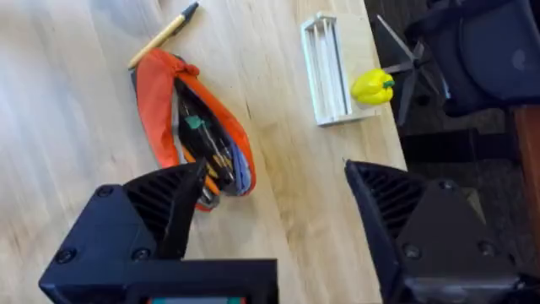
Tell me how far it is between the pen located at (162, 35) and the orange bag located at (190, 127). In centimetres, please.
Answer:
Around 14.4 centimeters.
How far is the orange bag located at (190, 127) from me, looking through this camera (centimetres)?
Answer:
Around 42.9 centimeters.
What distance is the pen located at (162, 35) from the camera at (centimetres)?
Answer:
Around 45.0 centimeters.
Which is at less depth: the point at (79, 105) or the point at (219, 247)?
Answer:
The point at (79, 105).
